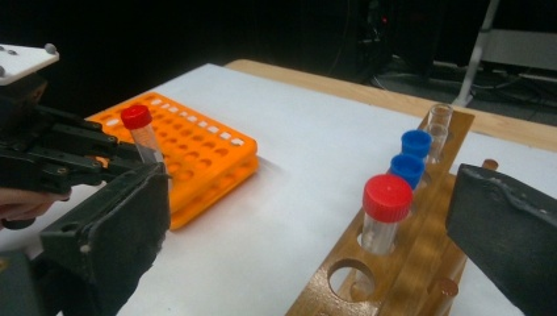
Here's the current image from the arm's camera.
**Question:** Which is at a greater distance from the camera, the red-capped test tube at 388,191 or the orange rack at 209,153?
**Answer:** The orange rack.

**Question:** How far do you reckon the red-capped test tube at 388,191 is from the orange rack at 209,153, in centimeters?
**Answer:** 21.7 cm.

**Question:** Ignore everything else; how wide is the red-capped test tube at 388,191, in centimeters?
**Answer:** 1.7 cm.

